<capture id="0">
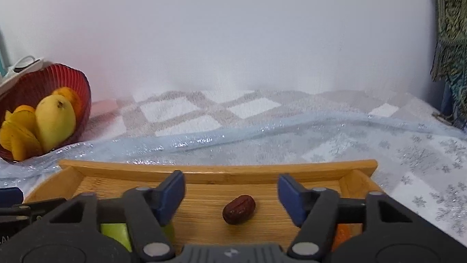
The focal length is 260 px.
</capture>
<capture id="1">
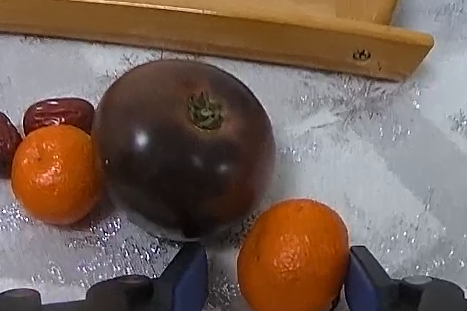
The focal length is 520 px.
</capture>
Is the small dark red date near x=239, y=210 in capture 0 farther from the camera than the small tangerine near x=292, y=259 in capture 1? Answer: Yes.
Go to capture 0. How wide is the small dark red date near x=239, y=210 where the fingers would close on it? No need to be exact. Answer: 3 cm.
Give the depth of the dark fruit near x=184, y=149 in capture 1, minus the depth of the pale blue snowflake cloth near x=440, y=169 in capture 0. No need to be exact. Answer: -9 cm.
